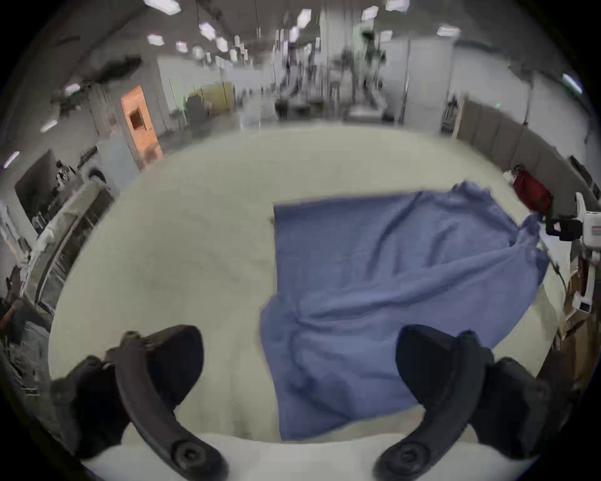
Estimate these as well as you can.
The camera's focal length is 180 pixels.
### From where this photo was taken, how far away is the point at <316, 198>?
0.338 m

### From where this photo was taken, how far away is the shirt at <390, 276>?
0.205 m

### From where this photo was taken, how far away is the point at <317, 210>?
0.294 m

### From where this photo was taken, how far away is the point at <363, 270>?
0.215 m

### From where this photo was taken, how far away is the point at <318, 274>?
0.220 m

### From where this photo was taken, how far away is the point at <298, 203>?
0.304 m

